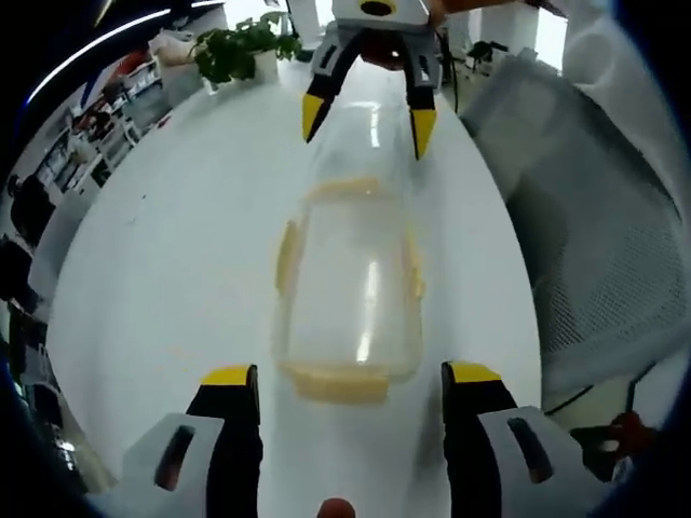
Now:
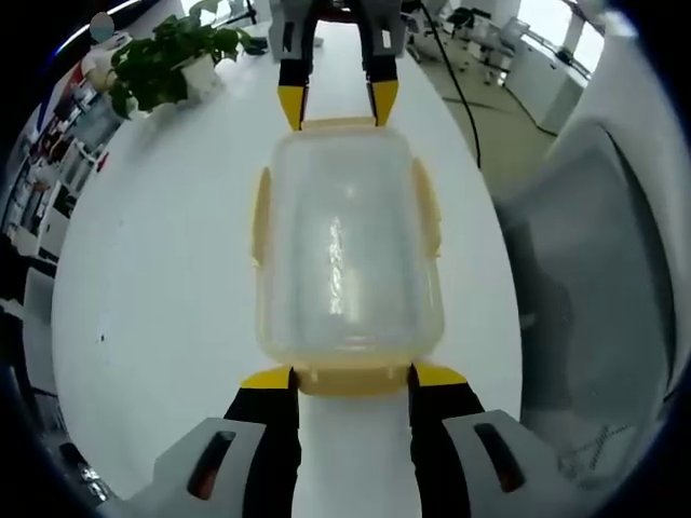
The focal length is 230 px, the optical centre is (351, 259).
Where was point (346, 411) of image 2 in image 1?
[347, 186]
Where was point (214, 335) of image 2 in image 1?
[259, 160]
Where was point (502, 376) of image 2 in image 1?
[480, 188]
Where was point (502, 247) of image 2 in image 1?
[466, 133]
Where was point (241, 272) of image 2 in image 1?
[290, 134]
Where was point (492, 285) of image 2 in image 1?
[459, 144]
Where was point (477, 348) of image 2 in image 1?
[451, 167]
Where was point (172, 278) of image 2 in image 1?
[234, 145]
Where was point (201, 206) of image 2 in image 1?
[266, 117]
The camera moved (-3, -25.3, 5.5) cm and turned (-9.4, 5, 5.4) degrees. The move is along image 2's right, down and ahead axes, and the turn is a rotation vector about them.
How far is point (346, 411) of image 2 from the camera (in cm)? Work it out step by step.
Same point in image 1: (347, 186)
Lens distortion: too large to triangulate
Depth: about 17.2 cm
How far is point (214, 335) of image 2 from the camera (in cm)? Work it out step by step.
Same point in image 1: (259, 160)
Lens distortion: too large to triangulate
Depth: about 19.8 cm
